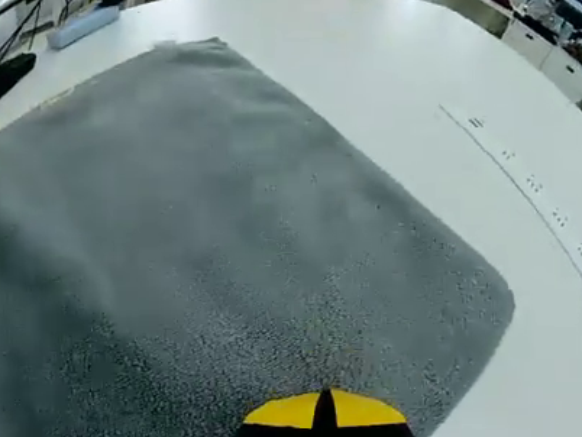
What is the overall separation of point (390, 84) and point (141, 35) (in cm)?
30.4

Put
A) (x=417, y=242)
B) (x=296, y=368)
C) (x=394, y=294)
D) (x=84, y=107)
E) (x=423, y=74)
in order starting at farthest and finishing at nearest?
(x=423, y=74), (x=84, y=107), (x=417, y=242), (x=394, y=294), (x=296, y=368)

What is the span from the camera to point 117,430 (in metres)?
0.090

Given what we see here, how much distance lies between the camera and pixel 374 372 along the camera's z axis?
11.5 cm

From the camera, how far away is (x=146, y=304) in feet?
0.413

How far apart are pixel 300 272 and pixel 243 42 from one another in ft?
0.881

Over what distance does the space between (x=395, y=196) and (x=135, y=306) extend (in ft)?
0.515

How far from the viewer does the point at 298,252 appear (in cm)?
14.9

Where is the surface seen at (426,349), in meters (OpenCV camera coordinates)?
(0.062, 0.060, 0.122)

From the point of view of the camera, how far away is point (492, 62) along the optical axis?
0.419 m

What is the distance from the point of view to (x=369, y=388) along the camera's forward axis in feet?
0.363

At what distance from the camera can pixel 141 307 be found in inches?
4.91

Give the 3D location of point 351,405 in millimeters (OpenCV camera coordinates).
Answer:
(19, 60, 85)

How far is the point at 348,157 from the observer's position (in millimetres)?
196

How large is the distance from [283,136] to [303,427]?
0.565 ft

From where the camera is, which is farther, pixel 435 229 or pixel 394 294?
pixel 435 229

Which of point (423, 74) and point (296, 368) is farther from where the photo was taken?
point (423, 74)

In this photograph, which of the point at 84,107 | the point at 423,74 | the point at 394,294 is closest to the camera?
the point at 394,294

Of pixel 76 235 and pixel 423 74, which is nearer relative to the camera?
pixel 76 235

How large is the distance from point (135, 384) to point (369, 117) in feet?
0.764

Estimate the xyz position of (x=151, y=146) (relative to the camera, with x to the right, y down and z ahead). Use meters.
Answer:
(-0.092, -0.049, 0.185)

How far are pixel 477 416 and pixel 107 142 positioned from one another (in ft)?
0.927

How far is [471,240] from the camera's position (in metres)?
0.171
